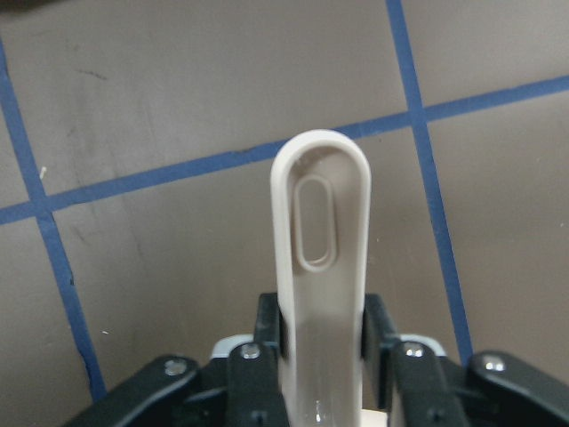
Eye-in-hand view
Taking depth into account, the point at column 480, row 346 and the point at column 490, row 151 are 12.9 cm apart.
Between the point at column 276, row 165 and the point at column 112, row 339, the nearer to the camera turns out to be the point at column 276, row 165.
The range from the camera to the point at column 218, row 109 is 25.3 cm.
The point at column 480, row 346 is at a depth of 27.7 cm.
